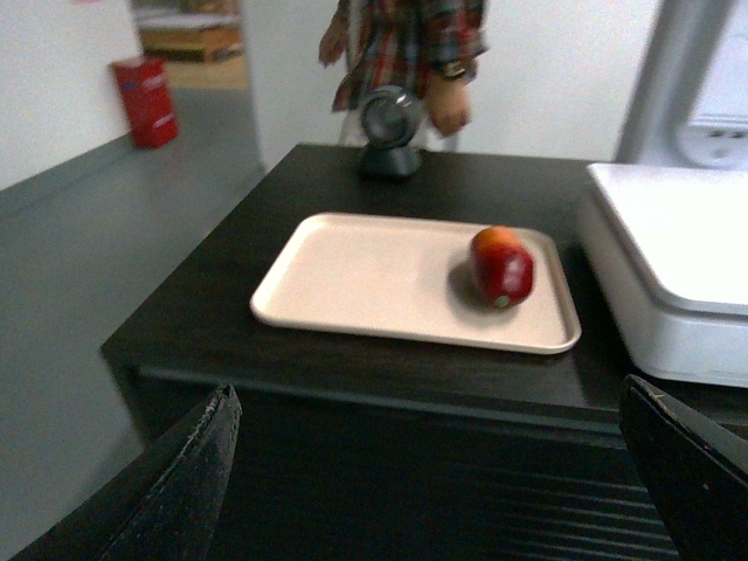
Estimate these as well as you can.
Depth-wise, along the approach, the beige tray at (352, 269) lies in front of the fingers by three hundred eighty-one millimetres.
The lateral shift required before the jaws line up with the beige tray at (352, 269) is forty-four millimetres left.
